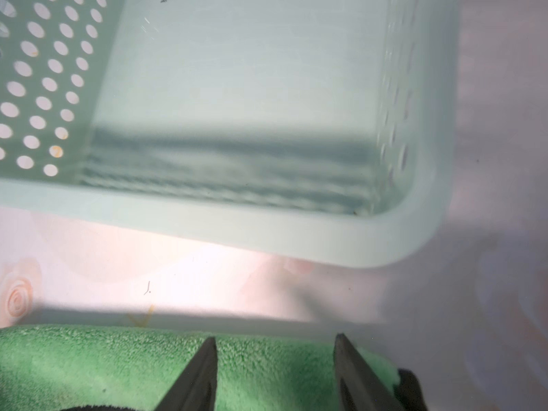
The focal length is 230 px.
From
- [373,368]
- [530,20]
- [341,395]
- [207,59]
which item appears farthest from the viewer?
[207,59]

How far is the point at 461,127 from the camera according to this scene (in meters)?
0.129

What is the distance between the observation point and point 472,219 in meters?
0.119

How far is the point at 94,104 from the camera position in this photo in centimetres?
19.8

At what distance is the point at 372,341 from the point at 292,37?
0.184 m

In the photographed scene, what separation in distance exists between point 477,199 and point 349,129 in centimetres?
7.3

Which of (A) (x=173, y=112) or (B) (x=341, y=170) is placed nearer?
(B) (x=341, y=170)

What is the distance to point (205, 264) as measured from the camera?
0.152m

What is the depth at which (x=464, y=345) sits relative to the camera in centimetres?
10.9

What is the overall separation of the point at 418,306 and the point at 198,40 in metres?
0.229

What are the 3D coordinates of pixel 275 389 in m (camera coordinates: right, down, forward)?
(0.000, 0.083, 0.109)

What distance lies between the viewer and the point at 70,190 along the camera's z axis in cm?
8.4

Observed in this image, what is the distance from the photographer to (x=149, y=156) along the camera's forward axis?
0.179 meters

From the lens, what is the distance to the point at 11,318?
0.191 metres

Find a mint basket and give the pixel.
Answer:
[258, 231]

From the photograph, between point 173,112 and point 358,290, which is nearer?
point 358,290

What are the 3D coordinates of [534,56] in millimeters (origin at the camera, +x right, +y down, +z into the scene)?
(137, -73, 126)

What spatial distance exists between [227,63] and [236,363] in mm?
185
